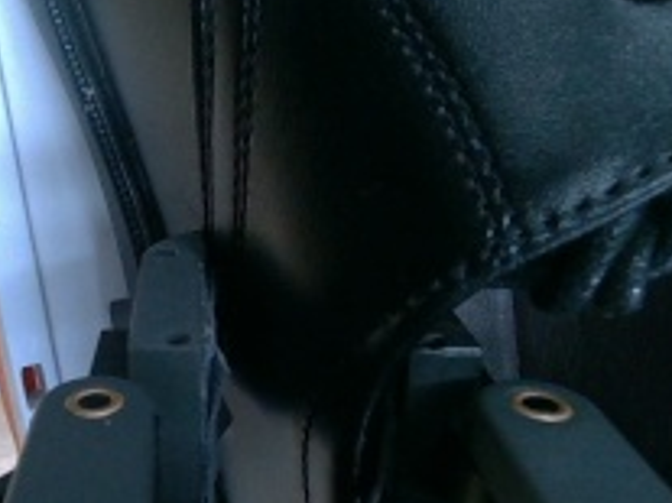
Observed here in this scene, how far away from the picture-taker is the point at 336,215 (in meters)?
0.082

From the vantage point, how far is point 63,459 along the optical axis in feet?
0.203

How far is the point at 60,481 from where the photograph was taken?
59 mm

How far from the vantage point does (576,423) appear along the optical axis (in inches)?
3.08

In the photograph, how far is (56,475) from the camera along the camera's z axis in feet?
0.196

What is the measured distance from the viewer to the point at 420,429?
3.42 inches

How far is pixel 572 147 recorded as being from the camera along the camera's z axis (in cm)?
7.3
